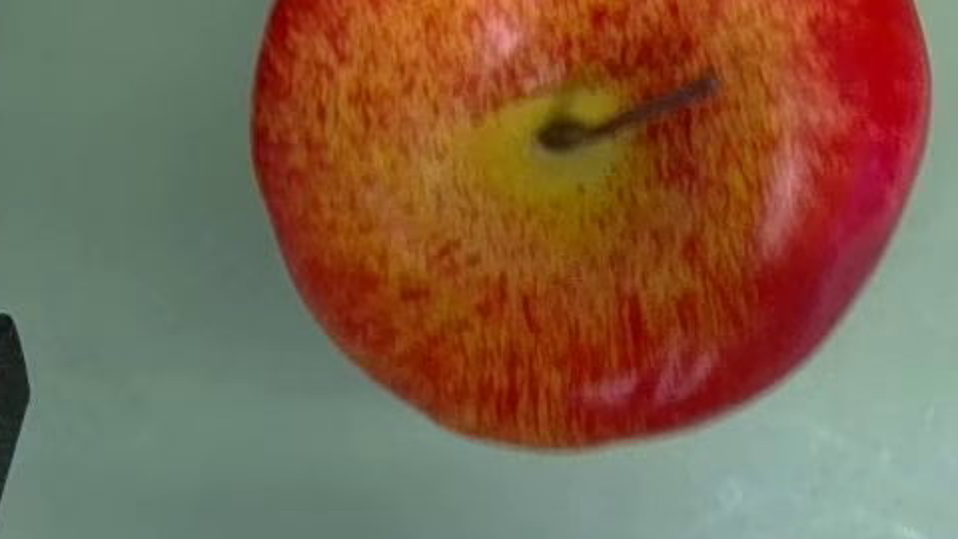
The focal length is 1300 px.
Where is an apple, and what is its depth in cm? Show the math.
Pixel: (591, 102)
Edges: (274, 223), (915, 9)
Apparent size = √((915 - 274)² + (223 - 9)²) = 676 px
Physical size ≈ 7.1 cm
Distance from the camera = focal length · physical size / apparent size = 1300 · 7.1 / 676 = 13.7 cm
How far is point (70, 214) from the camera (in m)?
0.206
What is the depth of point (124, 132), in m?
0.203
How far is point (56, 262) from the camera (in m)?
0.208
